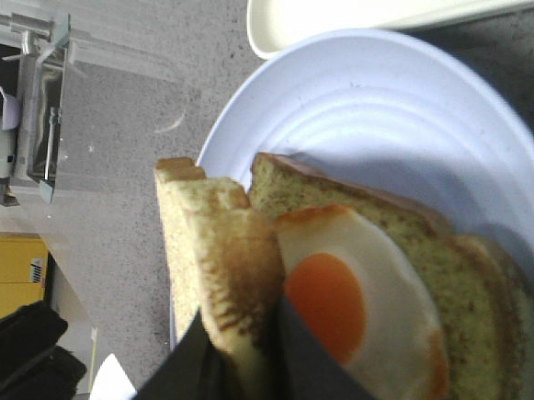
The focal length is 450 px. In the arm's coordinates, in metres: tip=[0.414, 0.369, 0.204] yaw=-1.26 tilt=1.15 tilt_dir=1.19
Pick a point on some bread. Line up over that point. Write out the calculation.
Bread: pixel (475, 285)
Going straight down, the gripper lands at: (364, 332)
Offset right in the image ≈ 0.030 m
Offset up in the image ≈ 0.011 m
Image right, in the arm's axes = (cos(yaw), sin(yaw)) = (cos(-1.26), sin(-1.26)) = (0.306, -0.952)
Image up, in the arm's axes = (-sin(yaw), cos(yaw)) = (0.952, 0.306)
Move = offset right * image right + offset up * image up = 0.030 * (0.306, -0.952) + 0.011 * (0.952, 0.306) = (0.020, -0.025) m
Target = tip + move = (0.414, 0.369) + (0.020, -0.025) = (0.434, 0.344) m
Length of the move = sqrt(0.020^2 + (-0.025)^2) = 0.032 m
Already lined up (within 0.02 m)? 0.032 >= 0.02, so no
